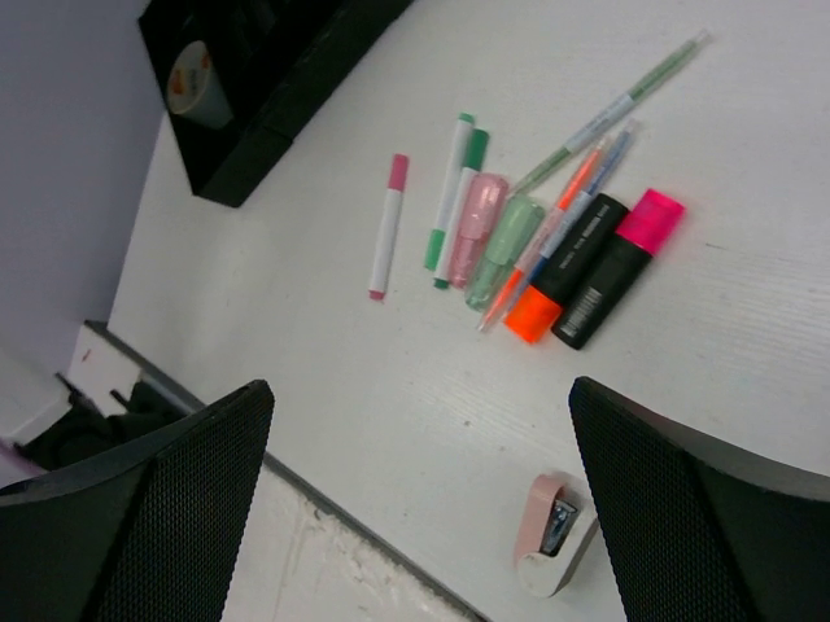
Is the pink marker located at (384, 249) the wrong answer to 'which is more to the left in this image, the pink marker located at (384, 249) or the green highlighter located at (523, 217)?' No
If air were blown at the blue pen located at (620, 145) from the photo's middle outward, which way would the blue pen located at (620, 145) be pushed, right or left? Right
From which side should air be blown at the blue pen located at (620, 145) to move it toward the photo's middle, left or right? Right
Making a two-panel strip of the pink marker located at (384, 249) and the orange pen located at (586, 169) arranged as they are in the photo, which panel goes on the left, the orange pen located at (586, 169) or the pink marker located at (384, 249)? The pink marker
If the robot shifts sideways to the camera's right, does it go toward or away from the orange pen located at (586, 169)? Toward
